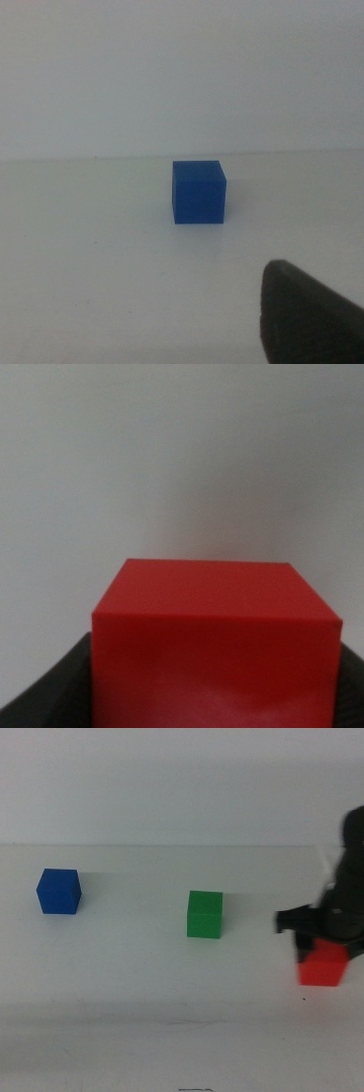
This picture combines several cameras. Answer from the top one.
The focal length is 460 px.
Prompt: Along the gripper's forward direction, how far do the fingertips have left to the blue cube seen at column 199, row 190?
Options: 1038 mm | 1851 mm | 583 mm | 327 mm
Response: 327 mm

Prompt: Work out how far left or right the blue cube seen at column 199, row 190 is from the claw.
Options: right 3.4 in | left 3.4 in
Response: right 3.4 in

